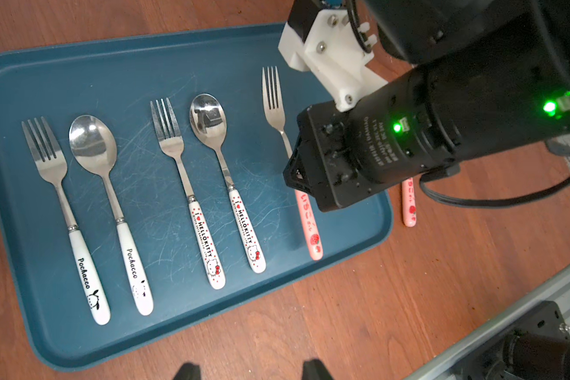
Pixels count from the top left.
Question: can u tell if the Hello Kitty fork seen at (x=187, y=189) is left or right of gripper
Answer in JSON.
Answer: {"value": "left"}

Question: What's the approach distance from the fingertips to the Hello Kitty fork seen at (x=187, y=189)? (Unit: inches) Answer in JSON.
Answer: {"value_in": 7.8}

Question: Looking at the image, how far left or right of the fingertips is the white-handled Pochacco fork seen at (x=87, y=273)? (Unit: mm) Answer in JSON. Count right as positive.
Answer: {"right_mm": -142}

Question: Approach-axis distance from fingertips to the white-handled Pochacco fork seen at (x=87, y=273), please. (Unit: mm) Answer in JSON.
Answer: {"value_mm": 131}

